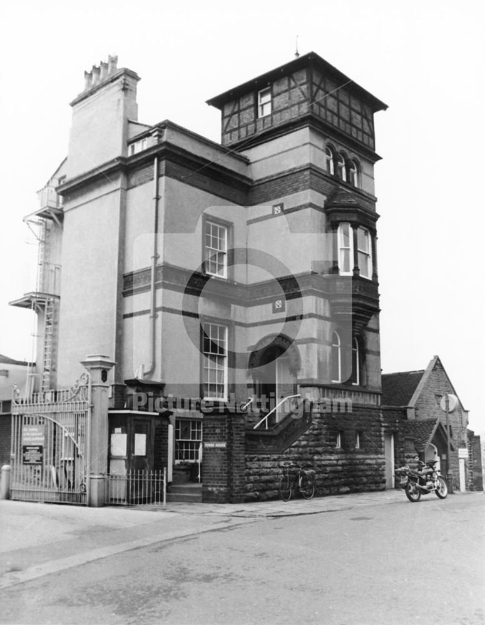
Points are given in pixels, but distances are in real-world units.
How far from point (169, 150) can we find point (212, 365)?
6923 mm

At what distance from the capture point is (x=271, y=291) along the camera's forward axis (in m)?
23.3

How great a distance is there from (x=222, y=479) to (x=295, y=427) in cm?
391

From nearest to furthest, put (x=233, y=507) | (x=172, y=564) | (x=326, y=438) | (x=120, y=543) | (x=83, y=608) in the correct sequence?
(x=83, y=608), (x=172, y=564), (x=120, y=543), (x=233, y=507), (x=326, y=438)

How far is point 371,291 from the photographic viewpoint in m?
24.0

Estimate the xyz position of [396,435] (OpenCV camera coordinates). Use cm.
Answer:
(550, 442, 2470)

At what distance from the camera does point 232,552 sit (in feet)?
32.8

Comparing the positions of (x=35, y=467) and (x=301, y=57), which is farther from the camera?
(x=301, y=57)

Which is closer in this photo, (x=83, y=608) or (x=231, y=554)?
(x=83, y=608)

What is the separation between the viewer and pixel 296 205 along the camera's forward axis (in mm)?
23141

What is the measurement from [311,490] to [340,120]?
13.6 m

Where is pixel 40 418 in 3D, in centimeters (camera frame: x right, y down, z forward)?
(-516, 271, 1764)

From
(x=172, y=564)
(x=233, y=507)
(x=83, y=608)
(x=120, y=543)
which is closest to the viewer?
(x=83, y=608)

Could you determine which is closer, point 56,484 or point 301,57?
point 56,484

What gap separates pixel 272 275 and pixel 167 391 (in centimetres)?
572

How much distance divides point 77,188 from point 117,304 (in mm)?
5294

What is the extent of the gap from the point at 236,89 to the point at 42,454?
50.6 feet

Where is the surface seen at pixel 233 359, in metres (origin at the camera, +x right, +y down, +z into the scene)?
(-0.29, 1.56, 23.14)

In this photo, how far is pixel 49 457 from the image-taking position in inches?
669

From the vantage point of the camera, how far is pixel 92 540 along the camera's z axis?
11.2 meters

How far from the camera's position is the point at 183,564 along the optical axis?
9.27 metres

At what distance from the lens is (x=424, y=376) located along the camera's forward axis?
3484 cm

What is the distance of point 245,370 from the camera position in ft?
76.5
